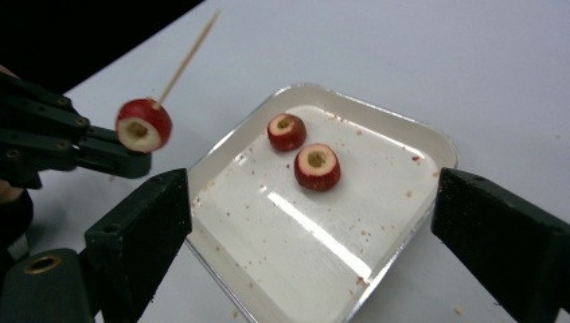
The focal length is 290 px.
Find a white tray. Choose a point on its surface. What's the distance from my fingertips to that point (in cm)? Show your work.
Where the fingertips would meet: pixel (307, 183), depth ≈ 11.2 cm
White tray: pixel (403, 141), depth ≈ 19.5 cm
Forward = object depth - fingertip depth = 19.5 - 11.2 = 8.3 cm
Right of the fingertips ≈ 7.2 cm
Down from the fingertips ≈ -2.2 cm
Distance = √(forward² + right² + down²) = √(8.3² + 7.2² + (-2.2)²) = 11.2 cm
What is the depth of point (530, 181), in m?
0.160
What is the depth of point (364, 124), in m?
0.214
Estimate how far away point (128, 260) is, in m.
0.062
